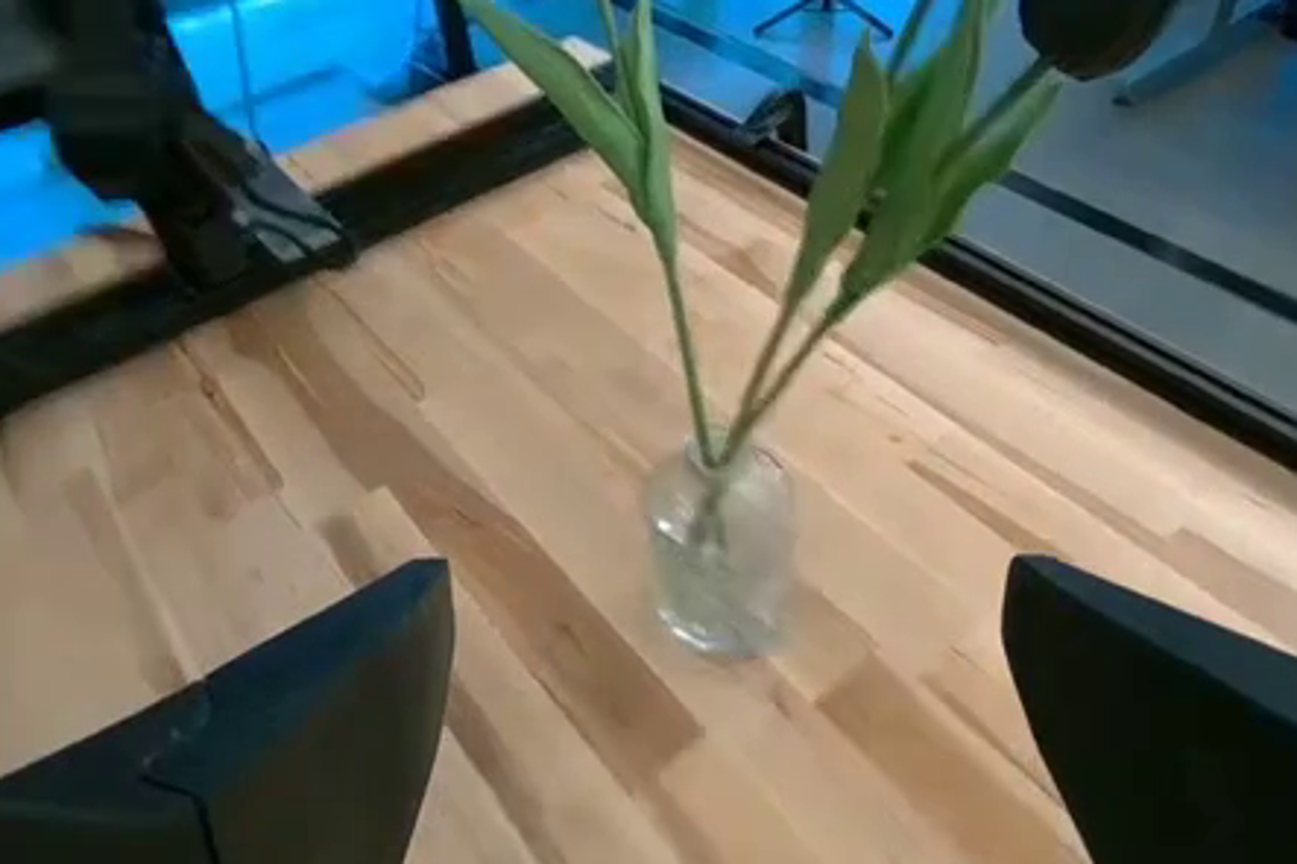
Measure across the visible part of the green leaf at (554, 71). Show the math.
Real size ≈ 7.4 cm
Edges: (493, 3), (640, 167)
Size in the image = √((640 − 493)² + (167 − 3)²) = 220 px
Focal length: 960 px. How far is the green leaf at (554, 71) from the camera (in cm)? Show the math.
Distance = focal length × real size ÷ size in the image = 960 × 7.4 ÷ 220 = 32.3 cm
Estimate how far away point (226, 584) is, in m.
0.497
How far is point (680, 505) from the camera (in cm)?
39.4
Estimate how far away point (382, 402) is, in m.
0.587
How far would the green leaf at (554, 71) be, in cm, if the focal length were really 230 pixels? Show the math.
Distance = focal length × real size ÷ size in the image = 230 × 7.4 ÷ 220 = 7.7 cm
